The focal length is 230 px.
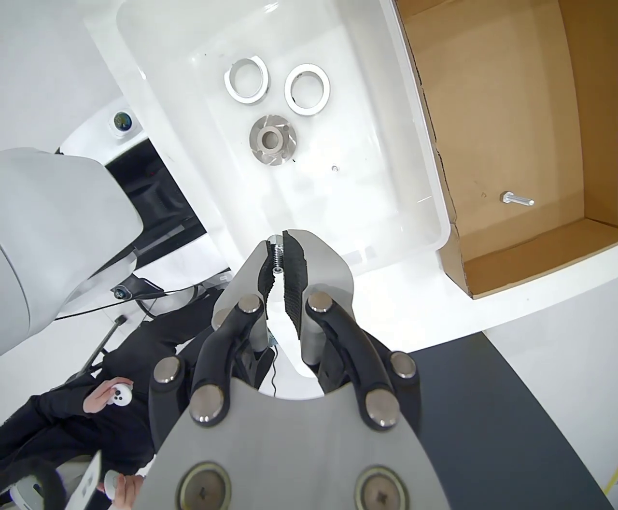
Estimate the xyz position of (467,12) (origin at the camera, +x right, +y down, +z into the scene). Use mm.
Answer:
(178, -243, 213)

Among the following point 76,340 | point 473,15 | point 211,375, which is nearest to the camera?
point 211,375

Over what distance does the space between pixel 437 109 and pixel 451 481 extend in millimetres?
918

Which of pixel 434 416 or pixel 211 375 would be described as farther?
pixel 434 416

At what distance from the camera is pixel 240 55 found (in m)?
0.248

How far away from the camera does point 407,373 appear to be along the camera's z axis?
0.068 m

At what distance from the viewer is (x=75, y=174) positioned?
0.999ft

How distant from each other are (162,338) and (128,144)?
622mm

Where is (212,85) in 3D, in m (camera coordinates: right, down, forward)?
(-0.098, -0.184, 0.263)

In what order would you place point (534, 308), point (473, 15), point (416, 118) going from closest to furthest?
point (416, 118), point (473, 15), point (534, 308)

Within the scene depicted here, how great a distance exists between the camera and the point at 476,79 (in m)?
0.236

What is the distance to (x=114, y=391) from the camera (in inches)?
25.40

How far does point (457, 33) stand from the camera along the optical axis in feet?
0.726

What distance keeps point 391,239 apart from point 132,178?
0.751 metres

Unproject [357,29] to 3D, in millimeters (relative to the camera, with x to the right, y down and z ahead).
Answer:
(63, -224, 228)

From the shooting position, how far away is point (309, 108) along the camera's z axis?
25.5 centimetres

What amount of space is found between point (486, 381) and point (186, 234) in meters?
1.170

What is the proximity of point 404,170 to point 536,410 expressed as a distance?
3.084 feet

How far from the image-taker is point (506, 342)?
4.142 ft

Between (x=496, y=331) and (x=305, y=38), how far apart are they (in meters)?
1.670

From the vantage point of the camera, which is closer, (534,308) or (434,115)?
(434,115)

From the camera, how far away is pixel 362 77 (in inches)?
9.73
